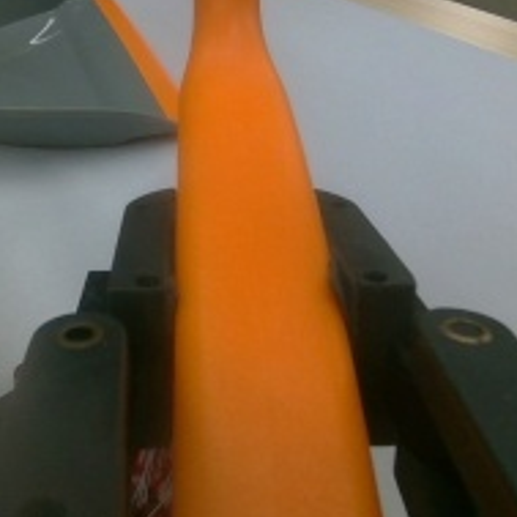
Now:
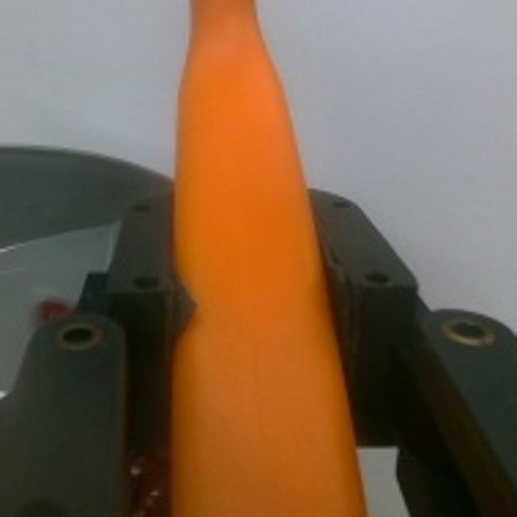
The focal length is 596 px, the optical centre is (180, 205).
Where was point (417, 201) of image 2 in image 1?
hidden
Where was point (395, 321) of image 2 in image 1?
on the gripper
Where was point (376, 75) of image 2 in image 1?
[330, 168]
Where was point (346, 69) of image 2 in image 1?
[306, 159]
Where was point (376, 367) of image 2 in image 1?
on the gripper
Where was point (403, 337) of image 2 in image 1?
on the gripper
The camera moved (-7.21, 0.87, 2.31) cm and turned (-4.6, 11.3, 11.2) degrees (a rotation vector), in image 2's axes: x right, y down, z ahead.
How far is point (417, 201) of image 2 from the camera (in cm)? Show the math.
Match in image 1: hidden, so can't triangulate
Depth by eye ≈ 19.1 cm
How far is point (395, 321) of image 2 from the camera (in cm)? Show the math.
Match in image 1: it moves with the camera, so can't triangulate
Depth by eye ≈ 7.8 cm
